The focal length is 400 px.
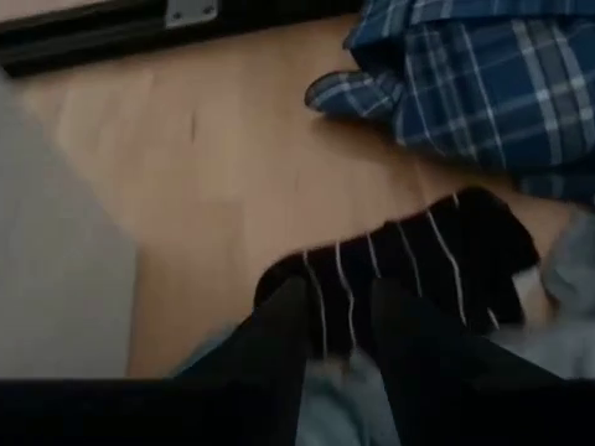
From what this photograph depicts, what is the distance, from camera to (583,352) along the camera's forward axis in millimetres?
187

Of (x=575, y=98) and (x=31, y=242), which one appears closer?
(x=31, y=242)

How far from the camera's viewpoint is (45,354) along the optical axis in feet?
0.586

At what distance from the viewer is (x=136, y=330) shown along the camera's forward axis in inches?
10.52

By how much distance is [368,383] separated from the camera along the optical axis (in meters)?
0.213

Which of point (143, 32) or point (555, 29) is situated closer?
point (555, 29)

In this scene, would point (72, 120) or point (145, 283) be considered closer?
point (145, 283)

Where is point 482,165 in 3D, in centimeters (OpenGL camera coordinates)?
(12.1, 3.7, -25.9)

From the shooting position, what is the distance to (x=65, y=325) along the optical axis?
7.69 inches

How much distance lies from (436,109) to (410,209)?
7.0cm

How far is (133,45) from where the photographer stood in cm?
41.1

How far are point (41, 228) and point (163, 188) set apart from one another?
14.1cm

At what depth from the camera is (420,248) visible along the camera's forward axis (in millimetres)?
245

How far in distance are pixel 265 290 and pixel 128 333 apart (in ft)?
0.309

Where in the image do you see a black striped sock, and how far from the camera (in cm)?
(425, 260), 24.0 cm

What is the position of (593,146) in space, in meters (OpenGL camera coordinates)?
(0.174, 0.045, -0.231)

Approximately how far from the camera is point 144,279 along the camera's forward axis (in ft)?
0.936

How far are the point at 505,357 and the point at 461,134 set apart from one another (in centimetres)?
20.9
